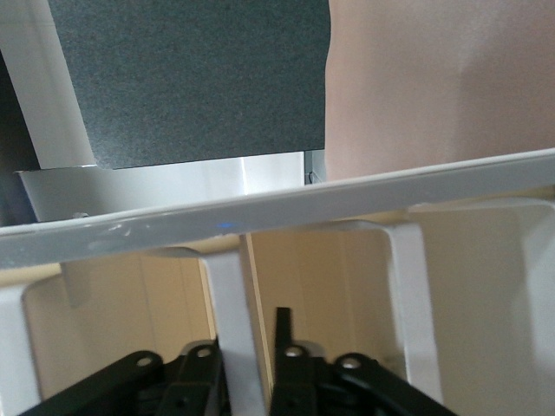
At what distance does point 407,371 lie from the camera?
126 mm

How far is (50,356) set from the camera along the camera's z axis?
11.1 cm

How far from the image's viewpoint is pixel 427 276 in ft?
0.402

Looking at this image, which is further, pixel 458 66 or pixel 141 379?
pixel 458 66

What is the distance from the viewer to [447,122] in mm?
239

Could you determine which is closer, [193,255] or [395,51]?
[193,255]

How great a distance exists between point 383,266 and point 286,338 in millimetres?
48

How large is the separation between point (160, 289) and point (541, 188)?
19.1 cm

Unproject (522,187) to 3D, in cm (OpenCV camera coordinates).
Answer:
(8.6, -0.9, 11.8)

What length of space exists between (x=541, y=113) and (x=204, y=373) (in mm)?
192

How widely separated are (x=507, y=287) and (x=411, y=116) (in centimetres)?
17.0

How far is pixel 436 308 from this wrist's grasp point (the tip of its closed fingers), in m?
0.118

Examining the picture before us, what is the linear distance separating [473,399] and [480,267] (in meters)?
0.089

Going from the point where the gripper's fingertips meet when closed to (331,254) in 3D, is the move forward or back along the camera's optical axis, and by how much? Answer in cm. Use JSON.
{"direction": "forward", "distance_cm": 3.0}

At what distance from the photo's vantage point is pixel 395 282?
0.125m

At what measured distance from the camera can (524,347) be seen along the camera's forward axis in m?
0.162

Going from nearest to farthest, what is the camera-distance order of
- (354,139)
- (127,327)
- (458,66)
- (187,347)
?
(187,347) < (127,327) < (458,66) < (354,139)

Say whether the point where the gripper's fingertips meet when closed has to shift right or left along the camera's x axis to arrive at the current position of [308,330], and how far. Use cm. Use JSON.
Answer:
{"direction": "right", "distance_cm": 2.7}

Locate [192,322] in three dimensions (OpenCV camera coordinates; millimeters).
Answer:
(-60, 76, 229)

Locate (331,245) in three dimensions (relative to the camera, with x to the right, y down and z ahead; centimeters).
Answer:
(3.0, 2.0, 19.4)

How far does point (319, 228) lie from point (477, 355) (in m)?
0.144

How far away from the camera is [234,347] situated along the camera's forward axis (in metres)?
0.116

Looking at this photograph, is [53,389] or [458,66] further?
[458,66]

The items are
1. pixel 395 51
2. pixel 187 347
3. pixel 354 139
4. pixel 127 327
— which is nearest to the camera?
pixel 187 347

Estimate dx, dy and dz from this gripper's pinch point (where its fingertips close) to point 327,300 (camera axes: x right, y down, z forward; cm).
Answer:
(3.8, -1.0, 3.3)

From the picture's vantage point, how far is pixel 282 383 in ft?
0.311

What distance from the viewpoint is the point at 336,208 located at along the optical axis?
109mm
